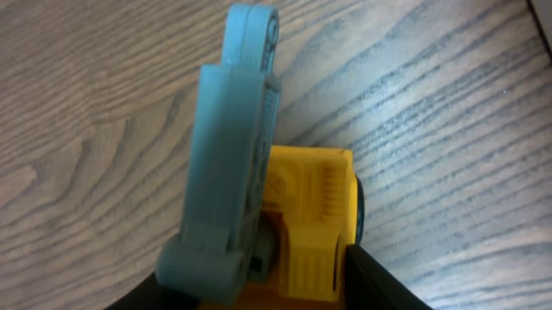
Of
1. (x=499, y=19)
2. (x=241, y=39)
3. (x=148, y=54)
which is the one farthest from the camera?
(x=148, y=54)

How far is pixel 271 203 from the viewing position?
73 mm

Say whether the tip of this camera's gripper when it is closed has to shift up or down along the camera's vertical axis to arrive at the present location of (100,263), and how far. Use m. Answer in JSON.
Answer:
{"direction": "down", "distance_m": 0.027}

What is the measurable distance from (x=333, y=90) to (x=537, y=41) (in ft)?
0.279

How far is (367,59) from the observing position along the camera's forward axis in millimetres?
127

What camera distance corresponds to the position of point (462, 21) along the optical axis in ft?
0.392

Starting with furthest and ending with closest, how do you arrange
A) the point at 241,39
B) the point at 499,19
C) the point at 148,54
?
the point at 148,54 → the point at 499,19 → the point at 241,39

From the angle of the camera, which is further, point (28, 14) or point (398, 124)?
point (28, 14)

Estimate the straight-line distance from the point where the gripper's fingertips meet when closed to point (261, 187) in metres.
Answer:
0.038

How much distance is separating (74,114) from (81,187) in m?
0.041

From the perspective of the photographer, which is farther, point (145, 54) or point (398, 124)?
point (145, 54)

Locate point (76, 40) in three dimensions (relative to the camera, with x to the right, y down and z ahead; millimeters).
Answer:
(-111, -64, 153)

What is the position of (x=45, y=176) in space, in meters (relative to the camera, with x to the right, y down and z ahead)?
(-0.134, 0.012, 0.160)

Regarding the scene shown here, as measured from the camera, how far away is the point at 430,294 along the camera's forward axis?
12.6 cm

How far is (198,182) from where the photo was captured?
0.059 m

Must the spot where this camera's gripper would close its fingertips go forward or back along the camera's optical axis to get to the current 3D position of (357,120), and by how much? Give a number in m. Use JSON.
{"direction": "forward", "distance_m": 0.034}

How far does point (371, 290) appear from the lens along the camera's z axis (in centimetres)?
6.5

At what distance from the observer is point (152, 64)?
0.145 metres

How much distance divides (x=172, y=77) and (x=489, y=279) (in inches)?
6.96

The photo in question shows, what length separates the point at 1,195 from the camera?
16.6 centimetres

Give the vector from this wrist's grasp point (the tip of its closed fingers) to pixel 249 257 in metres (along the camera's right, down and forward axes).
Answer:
(-0.005, -0.010, -0.031)

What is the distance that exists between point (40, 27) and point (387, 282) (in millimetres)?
210

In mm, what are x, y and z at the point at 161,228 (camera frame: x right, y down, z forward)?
(-62, 39, 148)

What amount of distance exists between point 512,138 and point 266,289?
120 mm

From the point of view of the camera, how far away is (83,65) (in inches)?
6.01
